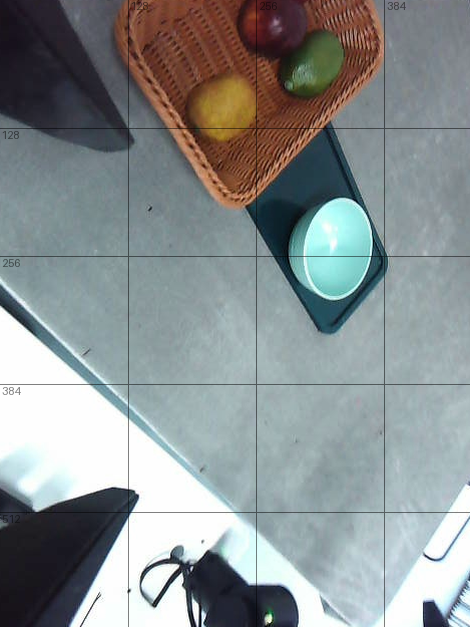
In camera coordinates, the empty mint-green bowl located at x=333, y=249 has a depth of 61.3 cm.
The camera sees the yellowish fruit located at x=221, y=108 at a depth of 42.9 cm.
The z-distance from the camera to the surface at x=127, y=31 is 36.5 cm.
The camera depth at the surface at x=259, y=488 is 62.9 cm.
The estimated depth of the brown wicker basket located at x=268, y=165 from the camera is 46.6 cm.
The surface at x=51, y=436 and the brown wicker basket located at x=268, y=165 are 34.8 cm apart.
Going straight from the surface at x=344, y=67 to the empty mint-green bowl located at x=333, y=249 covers 21.3 cm.
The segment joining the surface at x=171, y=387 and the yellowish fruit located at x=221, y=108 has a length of 29.4 cm.
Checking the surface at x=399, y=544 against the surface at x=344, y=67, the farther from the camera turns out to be the surface at x=399, y=544.
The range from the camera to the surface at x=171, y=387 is 51.6 cm.
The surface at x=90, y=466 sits 47.8 cm from the camera.
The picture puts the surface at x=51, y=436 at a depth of 45.0 cm.
